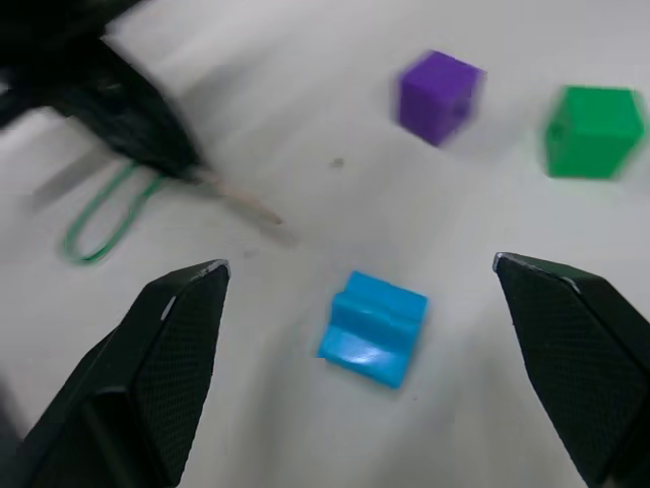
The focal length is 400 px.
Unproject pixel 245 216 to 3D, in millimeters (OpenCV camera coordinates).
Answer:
(-37, -11, 184)

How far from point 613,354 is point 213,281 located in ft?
0.26

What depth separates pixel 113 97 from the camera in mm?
152

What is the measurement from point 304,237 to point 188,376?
10.5 centimetres

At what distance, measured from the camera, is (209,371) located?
0.290ft

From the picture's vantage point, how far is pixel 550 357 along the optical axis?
0.08 metres

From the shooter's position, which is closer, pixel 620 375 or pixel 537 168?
pixel 620 375

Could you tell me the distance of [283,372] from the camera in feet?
0.47

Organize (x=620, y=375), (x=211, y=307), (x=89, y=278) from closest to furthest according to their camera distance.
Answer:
(x=620, y=375) → (x=211, y=307) → (x=89, y=278)

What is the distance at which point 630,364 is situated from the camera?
0.194 ft

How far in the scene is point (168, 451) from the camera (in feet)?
0.21

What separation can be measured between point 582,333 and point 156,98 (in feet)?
0.52

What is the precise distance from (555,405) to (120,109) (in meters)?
0.17

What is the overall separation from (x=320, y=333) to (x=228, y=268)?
0.189ft

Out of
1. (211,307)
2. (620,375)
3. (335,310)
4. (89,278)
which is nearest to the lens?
(620,375)

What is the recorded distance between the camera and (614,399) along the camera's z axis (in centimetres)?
6.3

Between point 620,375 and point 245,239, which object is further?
point 245,239

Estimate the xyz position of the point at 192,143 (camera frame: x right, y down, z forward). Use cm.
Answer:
(-5.6, -4.0, 16.8)

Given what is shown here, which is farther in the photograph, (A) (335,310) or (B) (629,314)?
(A) (335,310)

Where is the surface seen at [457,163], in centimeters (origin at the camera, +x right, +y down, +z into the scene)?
(6.4, -3.7, 19.0)

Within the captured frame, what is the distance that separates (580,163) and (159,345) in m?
0.18

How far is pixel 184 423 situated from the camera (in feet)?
0.24

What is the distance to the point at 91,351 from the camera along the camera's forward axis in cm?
6.3
